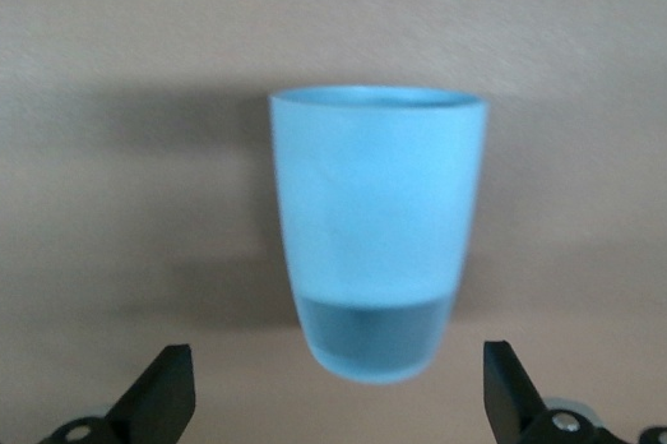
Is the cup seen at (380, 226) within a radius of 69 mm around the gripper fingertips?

Yes.

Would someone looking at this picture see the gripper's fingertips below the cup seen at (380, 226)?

Yes.

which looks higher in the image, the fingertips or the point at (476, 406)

The fingertips.

